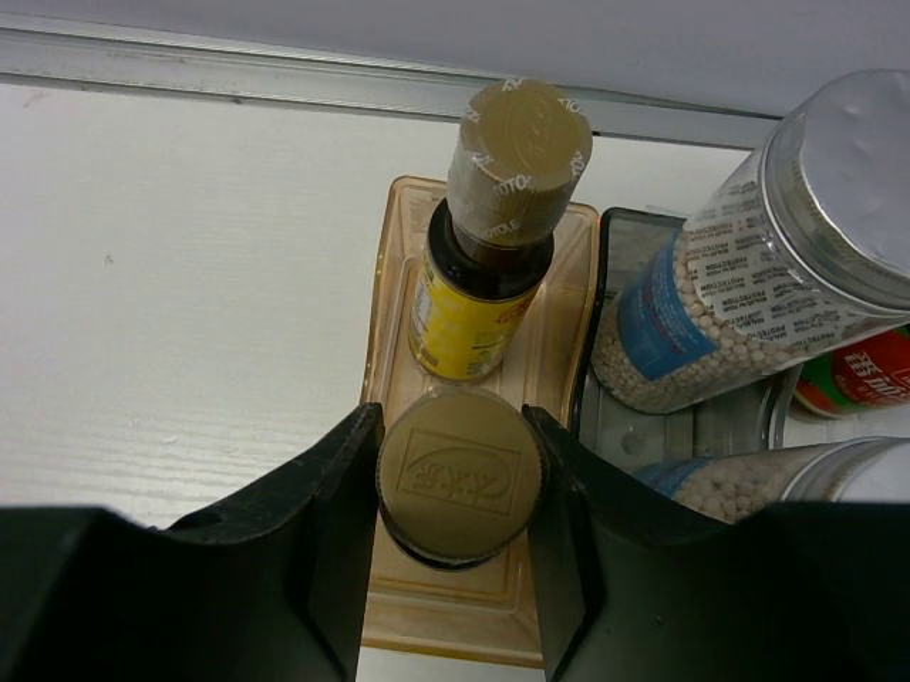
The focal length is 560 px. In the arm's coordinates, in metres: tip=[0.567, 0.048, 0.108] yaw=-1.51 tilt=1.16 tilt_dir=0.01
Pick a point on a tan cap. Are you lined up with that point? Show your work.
Tan cap: pixel (459, 479)
Going straight down, the gripper lands at: (450, 417)
Offset right in the image ~ -0.002 m
Offset up in the image ~ -0.019 m
Image right, in the arm's axes = (cos(yaw), sin(yaw)) = (cos(-1.51), sin(-1.51)) = (0.061, -0.998)
Image up, in the arm's axes = (-sin(yaw), cos(yaw)) = (0.998, 0.061)
Move = offset right * image right + offset up * image up = -0.002 * (0.061, -0.998) + (-0.019) * (0.998, 0.061) = (-0.019, 0.001) m
New position = tip + move = (0.567, 0.048) + (-0.019, 0.001) = (0.548, 0.049) m
Length of the move = sqrt((-0.019)**2 + 0.001**2) = 0.019 m
Lined up (within 0.02 m)? 0.019 < 0.02, so yes
